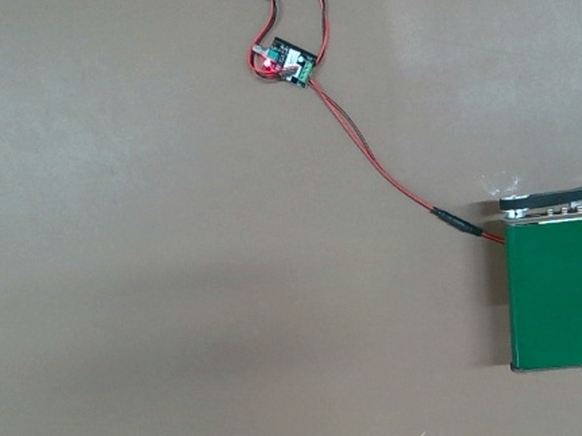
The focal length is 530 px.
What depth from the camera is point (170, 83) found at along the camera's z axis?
0.59 m

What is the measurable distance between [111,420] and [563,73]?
2.147 ft

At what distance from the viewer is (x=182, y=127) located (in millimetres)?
596

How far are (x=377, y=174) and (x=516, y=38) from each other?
0.20m

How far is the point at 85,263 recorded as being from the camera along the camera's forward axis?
2.070 ft

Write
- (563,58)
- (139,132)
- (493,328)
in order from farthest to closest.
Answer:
(139,132) > (493,328) > (563,58)

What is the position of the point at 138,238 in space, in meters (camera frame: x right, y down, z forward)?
(-0.172, 0.024, 0.618)

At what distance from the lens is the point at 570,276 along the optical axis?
48.0cm

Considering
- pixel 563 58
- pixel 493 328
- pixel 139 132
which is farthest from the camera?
pixel 139 132

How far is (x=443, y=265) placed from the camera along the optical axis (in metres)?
0.57

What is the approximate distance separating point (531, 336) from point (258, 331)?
30.0 cm

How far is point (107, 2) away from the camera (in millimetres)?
593

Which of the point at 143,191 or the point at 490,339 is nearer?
the point at 490,339

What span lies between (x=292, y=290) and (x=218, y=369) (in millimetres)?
133

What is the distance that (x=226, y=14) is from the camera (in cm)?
57.5

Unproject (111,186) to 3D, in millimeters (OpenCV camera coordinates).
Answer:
(-200, -33, 616)

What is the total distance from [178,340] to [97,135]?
249mm

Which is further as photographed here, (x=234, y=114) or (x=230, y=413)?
(x=230, y=413)

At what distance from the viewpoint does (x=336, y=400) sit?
602 mm

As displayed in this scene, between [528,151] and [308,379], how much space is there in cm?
35.6

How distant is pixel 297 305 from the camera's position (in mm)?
597

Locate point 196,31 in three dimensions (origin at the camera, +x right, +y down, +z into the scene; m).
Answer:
(-0.098, -0.195, 0.582)

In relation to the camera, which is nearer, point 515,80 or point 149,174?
point 515,80
